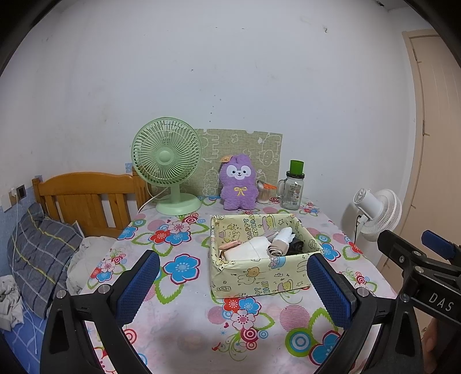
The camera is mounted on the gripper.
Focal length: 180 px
To get to the green fan, does the box located at column 259, row 272 need to travel up or down in the frame? -> Up.
In terms of width, is the purple plush toy larger than 30 centimeters? -> No.
To put the box located at column 259, row 272 where the green fan is, should it go right or left in the photo? -> Left.
To place the purple plush toy at the green fan, which direction across the image would it travel, left or right? -> Left.
The green fan doesn't move, so does the box located at column 259, row 272 have to travel farther from the camera or closer to the camera to get to it? -> Farther.
